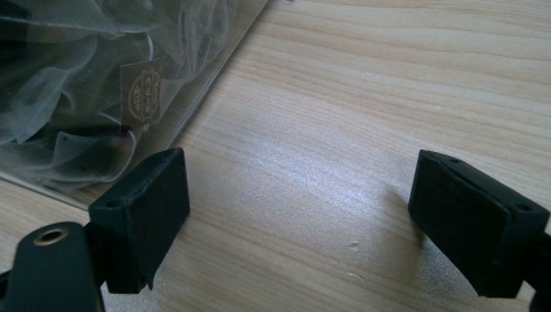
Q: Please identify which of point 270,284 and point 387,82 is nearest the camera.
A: That's point 270,284.
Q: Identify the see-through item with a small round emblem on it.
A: It is a clear plastic container or bag holding pale, gauzy-looking contents.
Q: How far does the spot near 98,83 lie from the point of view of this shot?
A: The depth is 7.0 centimetres.
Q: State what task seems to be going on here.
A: The open gripper seems to be positioned over a table near a clear container, perhaps to pick something up or put something down.
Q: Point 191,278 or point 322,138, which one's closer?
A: Point 191,278, by the look of it.
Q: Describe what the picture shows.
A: Two black gripper fingers are held apart above a light wood-grain surface, with a transparent package of gauzy-looking items at the upper left.
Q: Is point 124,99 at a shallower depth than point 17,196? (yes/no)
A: Yes
